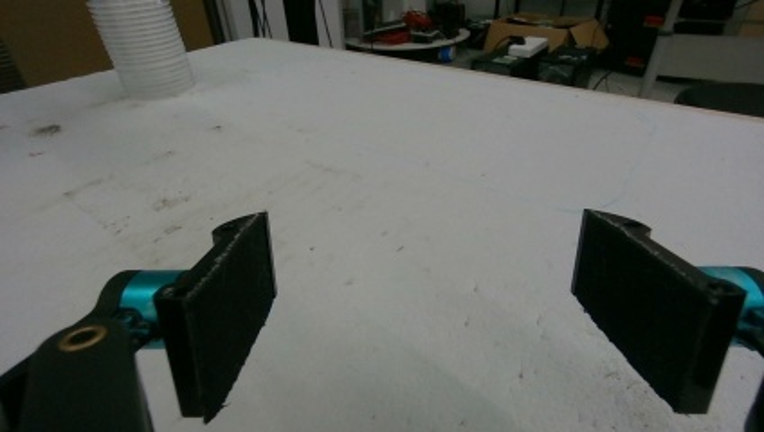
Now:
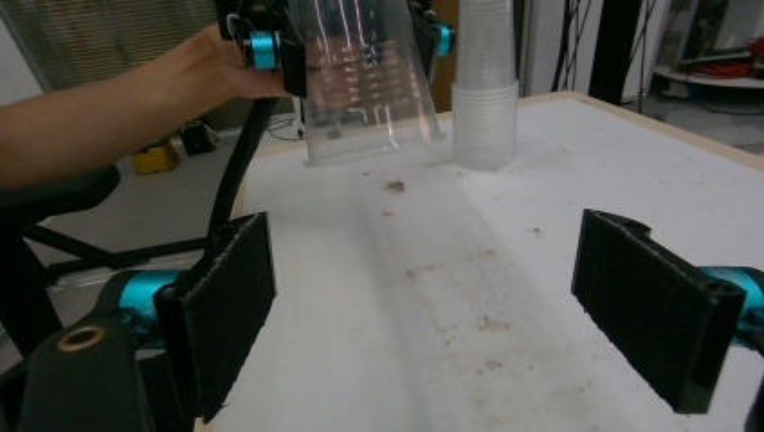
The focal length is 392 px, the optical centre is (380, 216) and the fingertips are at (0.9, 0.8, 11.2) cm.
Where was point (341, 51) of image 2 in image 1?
out of view
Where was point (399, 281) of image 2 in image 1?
[53, 204]
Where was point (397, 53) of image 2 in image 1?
out of view
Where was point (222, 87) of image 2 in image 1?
out of view
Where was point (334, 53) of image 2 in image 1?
out of view
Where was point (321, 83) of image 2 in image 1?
out of view
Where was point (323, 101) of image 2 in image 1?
out of view
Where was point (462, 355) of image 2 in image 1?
[136, 235]
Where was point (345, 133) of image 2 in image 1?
out of view
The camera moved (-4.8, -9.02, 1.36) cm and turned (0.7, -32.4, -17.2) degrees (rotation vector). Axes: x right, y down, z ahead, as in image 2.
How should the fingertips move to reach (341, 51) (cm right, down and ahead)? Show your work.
Same point in image 1: out of view, so can't triangulate
Depth ≈ 16.9 cm
Right of the camera = (x - centre x) · depth / focal length = (341 - 380) · 16.9 / 392 = -1.7 cm
Down from the camera = (y - centre y) · depth / focal length = (51 - 216) · 16.9 / 392 = -7.1 cm
Offset = (right, down, depth) - fingertips = (-1.7, -7.1, 16.9) - (0.9, 0.8, 11.2) = (-2.6, -7.9, 5.7) cm
Would the fingertips close on that exact spot? no
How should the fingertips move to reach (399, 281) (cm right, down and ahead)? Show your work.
Same point in image 1: (53, 204)
Lens distortion: small
Corrected for the turn = (53, 204) rotated by (-0.7, 32.4, 17.2) degrees = (339, 165)
Disparity in y = 165 - 281 = -116 px
Pixels from centre = 165 - 216 = -51 px
Depth = (focal length · move down - pixels from centre · move ahead) / disparity = (392 · (-9.02) - (-51) · 1.36) / (-116) = (-3535.84 - (-69.36)) / (-116) = -3466.48 / (-116) = 29.9 cm
Right of the camera = (x - centre x) · depth / focal length = (399 - 380) · 29.9 / 392 = 1.4 cm
Down from the camera = (y - centre y) · depth / focal length = (281 - 216) · 29.9 / 392 = 5.0 cm
Offset = (right, down, depth) - fingertips = (1.4, 5.0, 29.9) - (0.9, 0.8, 11.2) = (0.5, 4.2, 18.7) cm
Would the fingertips close on that exact spot? no
